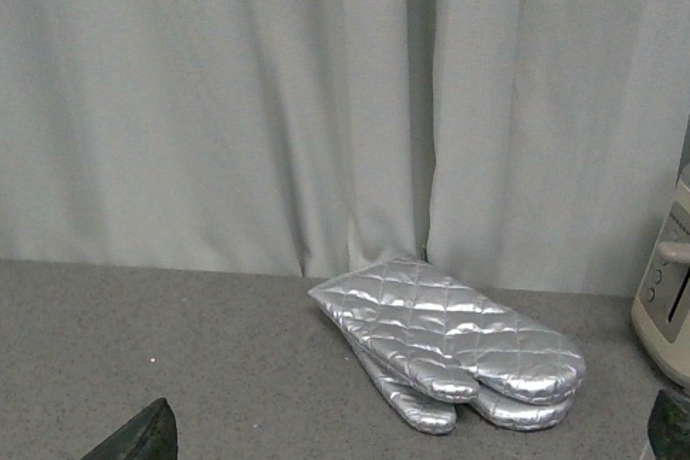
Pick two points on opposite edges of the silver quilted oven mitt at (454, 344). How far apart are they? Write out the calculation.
Physical span ≈ 27.2 cm
Opposite edges: (331, 279), (568, 405)
Span in pixels = √((568 − 331)² + (405 − 279)²) = 268 px
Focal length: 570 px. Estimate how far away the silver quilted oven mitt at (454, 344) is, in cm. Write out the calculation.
Depth = focal length × physical span ÷ span in pixels = 570 × 27.2 ÷ 268 = 57.9 cm
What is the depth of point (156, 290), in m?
0.67
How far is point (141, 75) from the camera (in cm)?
58.5
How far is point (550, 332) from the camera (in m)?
0.54
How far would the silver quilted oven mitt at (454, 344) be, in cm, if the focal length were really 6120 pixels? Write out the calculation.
Depth = focal length × physical span ÷ span in pixels = 6120 × 27.2 ÷ 268 = 621.1 cm
